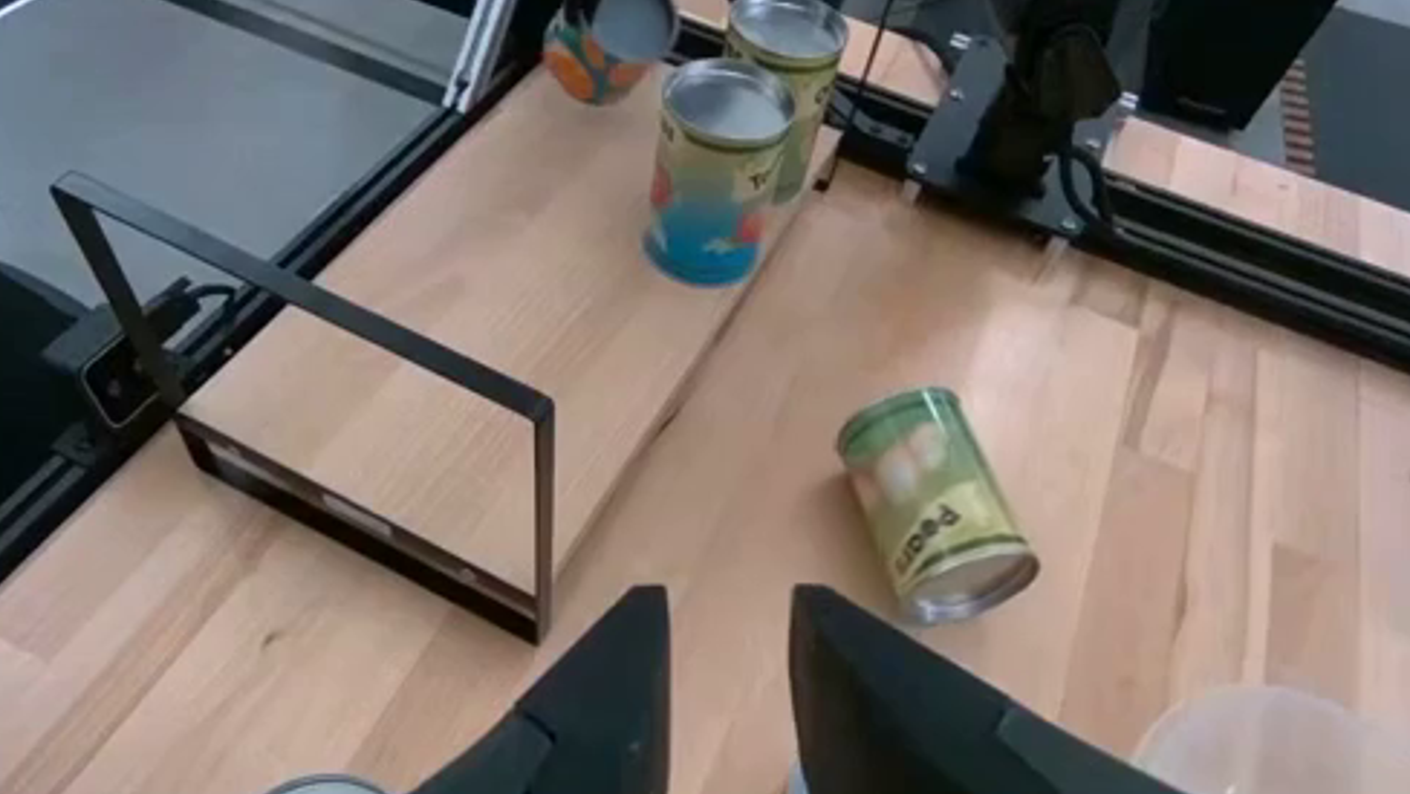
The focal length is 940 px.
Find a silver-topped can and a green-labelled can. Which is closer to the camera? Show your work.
Silver-topped can: at (723, 99), depth ≈ 46.0 cm
Green-labelled can: at (960, 564), depth ≈ 41.4 cm
Compare the depths: 41.4 < 46.0
Closer to the camera: green-labelled can
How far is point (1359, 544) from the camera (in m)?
0.528
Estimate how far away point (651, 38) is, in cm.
54.2
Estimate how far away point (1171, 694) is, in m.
0.461
